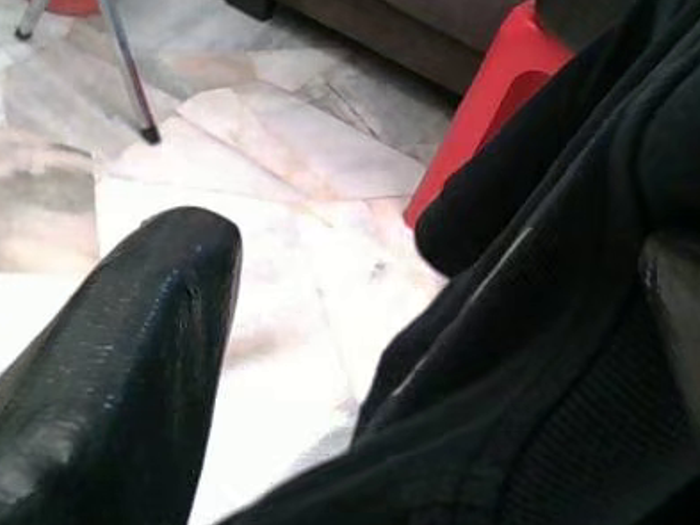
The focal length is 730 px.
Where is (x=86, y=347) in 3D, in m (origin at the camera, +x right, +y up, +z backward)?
(-0.023, -0.007, -0.066)

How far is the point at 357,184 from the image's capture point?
134.3 centimetres

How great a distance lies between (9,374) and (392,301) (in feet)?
3.656

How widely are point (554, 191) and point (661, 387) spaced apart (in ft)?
0.121

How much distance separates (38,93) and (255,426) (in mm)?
740

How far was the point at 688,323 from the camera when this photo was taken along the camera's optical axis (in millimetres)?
82

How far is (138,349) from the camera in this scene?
0.067 m

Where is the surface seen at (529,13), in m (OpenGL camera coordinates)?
(0.282, 0.391, -1.085)

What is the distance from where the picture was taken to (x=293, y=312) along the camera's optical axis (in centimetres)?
110.4

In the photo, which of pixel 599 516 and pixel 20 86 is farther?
pixel 20 86

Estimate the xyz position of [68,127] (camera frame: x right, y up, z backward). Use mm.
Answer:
(-479, 232, -1237)

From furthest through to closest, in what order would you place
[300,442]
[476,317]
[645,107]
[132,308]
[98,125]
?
[98,125]
[300,442]
[476,317]
[645,107]
[132,308]

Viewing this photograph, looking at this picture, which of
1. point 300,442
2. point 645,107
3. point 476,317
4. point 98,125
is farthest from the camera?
point 98,125

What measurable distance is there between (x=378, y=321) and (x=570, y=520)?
103.4cm

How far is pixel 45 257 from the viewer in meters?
1.043

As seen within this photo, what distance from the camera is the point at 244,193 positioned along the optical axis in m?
1.243

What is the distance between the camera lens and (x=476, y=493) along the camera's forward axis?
109 millimetres

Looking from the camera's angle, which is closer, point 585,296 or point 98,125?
point 585,296

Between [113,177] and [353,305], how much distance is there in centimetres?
44.2

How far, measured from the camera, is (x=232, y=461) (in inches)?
36.42

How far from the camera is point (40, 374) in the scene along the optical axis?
0.063 meters

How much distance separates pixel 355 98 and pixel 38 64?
62.0 centimetres
